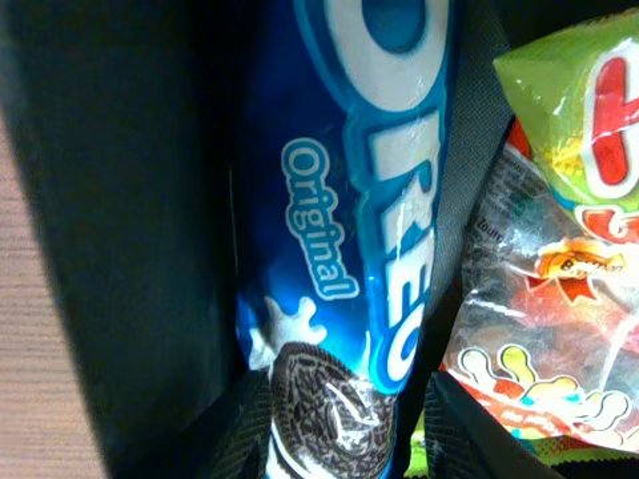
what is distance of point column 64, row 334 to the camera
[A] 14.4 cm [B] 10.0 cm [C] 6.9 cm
A
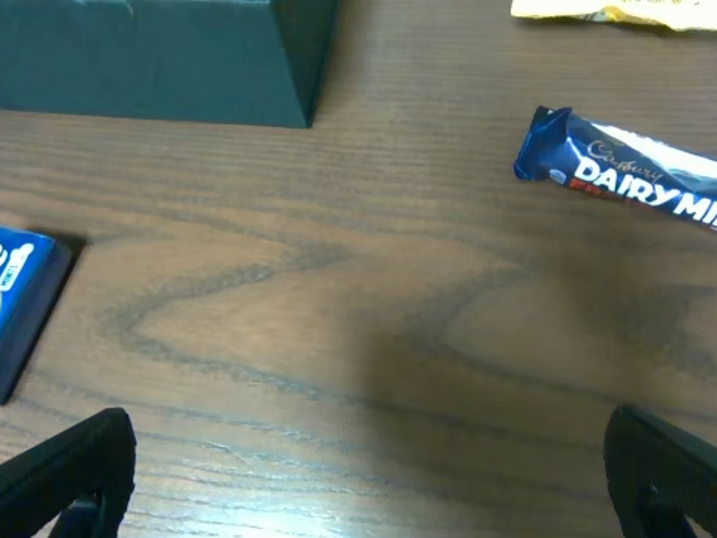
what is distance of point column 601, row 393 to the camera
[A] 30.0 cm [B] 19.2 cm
B
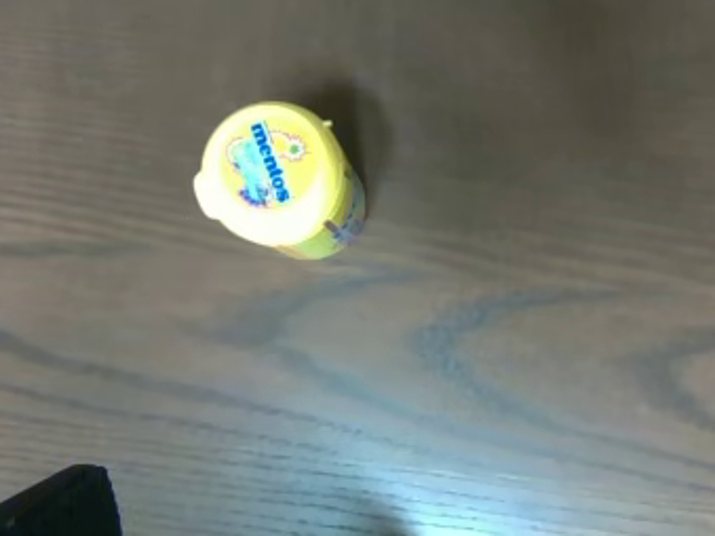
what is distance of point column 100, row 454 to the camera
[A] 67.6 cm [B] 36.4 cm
B
